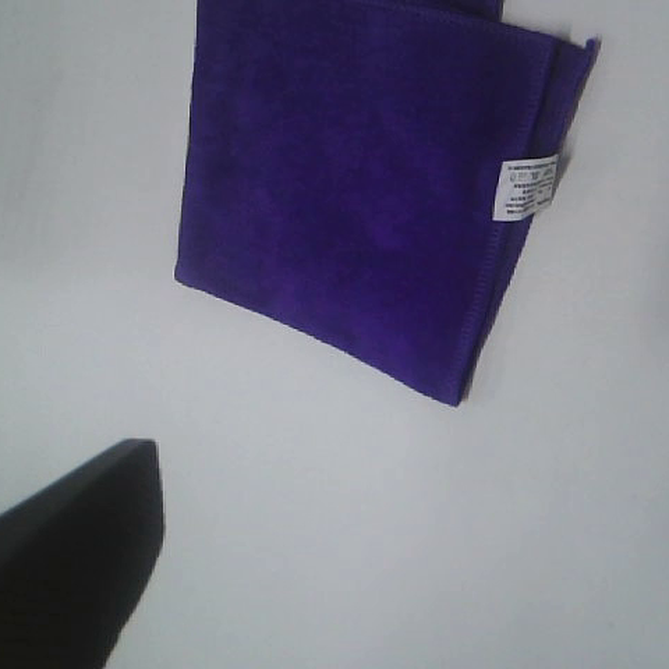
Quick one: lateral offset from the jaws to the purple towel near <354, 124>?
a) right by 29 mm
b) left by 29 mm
b
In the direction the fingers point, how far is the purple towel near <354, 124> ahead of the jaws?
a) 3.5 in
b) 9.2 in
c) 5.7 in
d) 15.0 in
b
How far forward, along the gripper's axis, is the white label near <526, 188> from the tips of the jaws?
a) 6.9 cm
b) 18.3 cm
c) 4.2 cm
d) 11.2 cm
b
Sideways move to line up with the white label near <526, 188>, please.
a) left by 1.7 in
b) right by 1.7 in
b
